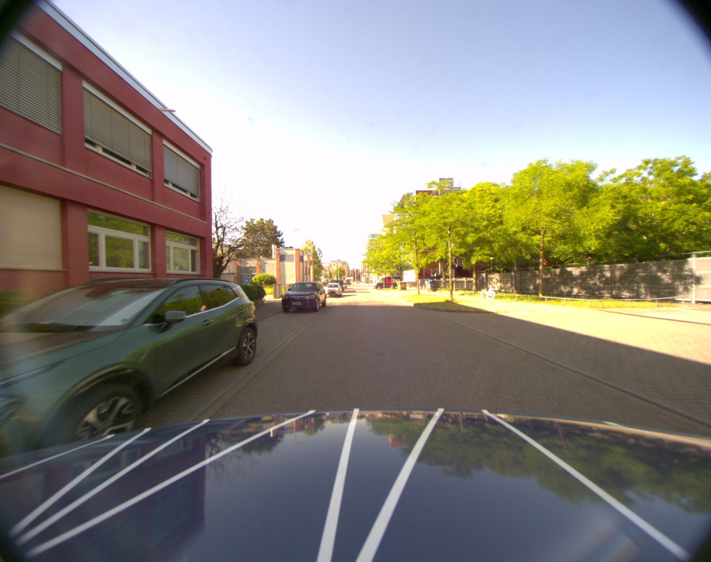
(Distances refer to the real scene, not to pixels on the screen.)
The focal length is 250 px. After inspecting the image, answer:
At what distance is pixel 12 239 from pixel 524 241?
2020cm

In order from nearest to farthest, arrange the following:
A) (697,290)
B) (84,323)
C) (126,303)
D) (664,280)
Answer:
1. (84,323)
2. (126,303)
3. (697,290)
4. (664,280)

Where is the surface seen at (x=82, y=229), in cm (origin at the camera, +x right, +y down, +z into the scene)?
(-800, -159, 728)

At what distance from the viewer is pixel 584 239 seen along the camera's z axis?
1255 cm

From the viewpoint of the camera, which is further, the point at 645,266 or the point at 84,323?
the point at 645,266

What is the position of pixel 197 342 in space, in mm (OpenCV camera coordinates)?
(-2112, 773, 3300)

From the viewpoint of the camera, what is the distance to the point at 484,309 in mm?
11762

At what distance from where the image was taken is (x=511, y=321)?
9.19 m

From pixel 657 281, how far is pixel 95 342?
22.0 metres

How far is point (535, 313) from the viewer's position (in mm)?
10643

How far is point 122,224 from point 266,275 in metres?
22.2

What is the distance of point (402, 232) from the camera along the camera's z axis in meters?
23.0

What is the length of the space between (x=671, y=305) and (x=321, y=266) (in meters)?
64.1

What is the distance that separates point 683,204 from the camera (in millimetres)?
13877

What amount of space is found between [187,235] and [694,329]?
60.0ft

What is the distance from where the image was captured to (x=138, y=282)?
9.25m

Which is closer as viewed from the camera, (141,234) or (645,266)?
(141,234)

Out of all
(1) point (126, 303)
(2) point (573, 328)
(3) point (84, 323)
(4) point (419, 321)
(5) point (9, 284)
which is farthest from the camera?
(4) point (419, 321)

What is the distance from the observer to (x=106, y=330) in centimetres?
255

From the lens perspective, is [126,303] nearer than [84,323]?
No

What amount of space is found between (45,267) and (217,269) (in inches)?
400

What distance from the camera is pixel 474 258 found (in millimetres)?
19332

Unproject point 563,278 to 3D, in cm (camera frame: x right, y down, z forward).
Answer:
(1630, -44, 1972)
